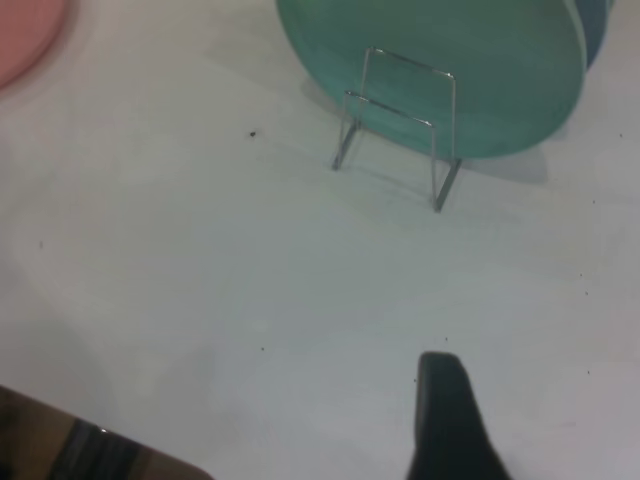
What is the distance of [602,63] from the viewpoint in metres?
0.478

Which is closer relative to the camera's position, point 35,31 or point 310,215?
point 310,215

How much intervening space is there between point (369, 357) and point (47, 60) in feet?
1.238

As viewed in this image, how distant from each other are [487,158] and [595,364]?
0.155 meters

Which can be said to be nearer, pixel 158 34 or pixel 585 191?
pixel 585 191

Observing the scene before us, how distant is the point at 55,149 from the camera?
50.0 cm

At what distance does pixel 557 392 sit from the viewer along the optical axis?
15.56 inches

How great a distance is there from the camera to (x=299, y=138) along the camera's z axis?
18.94 inches

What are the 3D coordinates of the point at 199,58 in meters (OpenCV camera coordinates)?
(-0.098, -0.158, 0.518)

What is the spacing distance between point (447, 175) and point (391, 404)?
0.174 meters

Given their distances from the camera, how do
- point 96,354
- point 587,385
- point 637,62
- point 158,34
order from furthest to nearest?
point 158,34 → point 637,62 → point 96,354 → point 587,385

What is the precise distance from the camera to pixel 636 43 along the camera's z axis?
48.1 cm

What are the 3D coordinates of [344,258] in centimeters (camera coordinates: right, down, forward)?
(2.1, 1.0, 44.2)

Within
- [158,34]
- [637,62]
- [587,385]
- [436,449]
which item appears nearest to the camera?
[436,449]

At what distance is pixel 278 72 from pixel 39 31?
0.704 ft

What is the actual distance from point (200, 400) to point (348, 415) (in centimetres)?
10.1

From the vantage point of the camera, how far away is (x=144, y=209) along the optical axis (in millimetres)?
472

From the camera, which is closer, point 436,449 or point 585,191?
point 436,449

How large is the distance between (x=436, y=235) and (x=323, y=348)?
0.116 m

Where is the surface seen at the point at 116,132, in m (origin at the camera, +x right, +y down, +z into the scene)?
(-0.162, -0.092, 0.500)

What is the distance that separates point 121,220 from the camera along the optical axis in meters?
0.471

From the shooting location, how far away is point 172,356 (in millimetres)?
429

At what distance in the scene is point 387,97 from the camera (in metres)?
0.447
